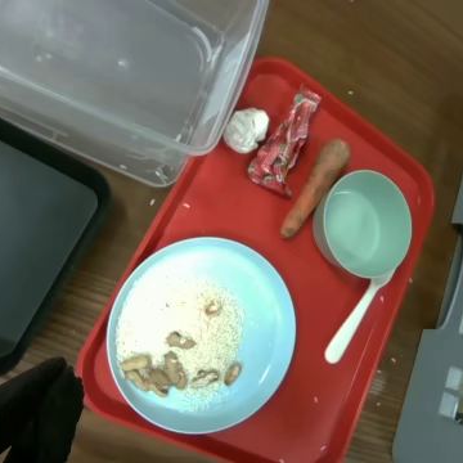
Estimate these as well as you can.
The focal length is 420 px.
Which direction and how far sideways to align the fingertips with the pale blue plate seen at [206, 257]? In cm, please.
7.3 cm left or so.

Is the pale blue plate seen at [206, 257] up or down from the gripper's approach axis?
It's down in the gripper's frame.

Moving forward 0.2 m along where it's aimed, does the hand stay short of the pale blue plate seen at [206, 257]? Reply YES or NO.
YES

